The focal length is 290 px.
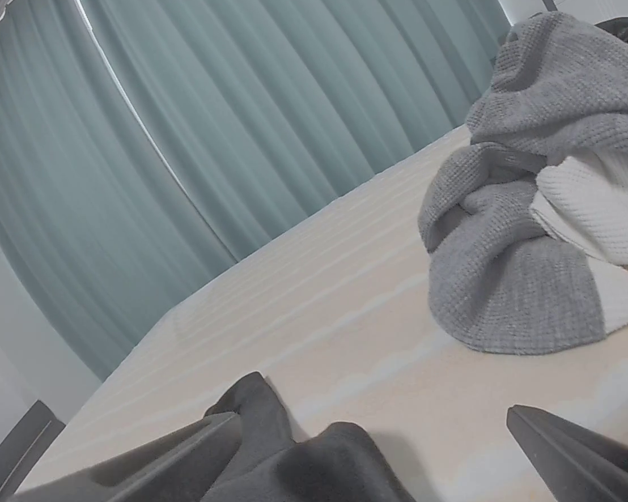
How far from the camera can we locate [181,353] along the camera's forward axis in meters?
0.473

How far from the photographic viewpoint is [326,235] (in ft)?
1.833

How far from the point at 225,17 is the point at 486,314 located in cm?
153.8

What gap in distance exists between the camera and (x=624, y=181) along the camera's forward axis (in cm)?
8.6

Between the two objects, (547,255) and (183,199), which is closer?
(547,255)

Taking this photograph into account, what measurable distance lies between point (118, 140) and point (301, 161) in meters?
0.963

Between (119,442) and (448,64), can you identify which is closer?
(119,442)

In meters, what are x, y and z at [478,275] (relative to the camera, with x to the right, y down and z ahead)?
(0.082, 0.012, 0.132)

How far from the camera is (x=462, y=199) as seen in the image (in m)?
0.189

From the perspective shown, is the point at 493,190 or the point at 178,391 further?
the point at 178,391

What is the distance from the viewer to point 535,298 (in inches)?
4.23

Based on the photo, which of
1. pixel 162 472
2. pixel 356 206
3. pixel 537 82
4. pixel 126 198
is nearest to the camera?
pixel 162 472

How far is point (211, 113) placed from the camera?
1.259 metres

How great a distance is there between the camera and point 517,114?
0.141 metres

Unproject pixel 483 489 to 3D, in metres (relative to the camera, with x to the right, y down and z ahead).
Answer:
(0.052, 0.078, 0.067)

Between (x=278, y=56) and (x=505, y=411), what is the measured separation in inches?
55.51

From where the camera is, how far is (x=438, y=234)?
0.201m

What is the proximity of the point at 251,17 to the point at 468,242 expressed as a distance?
144.2 cm

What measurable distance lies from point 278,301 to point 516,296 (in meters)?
0.305

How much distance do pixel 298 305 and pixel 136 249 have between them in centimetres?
154.3

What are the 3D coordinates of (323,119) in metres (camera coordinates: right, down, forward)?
(0.028, -0.566, 1.219)

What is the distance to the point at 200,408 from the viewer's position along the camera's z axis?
248mm

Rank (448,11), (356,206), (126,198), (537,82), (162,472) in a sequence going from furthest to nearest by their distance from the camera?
(126,198) > (448,11) > (356,206) > (537,82) > (162,472)
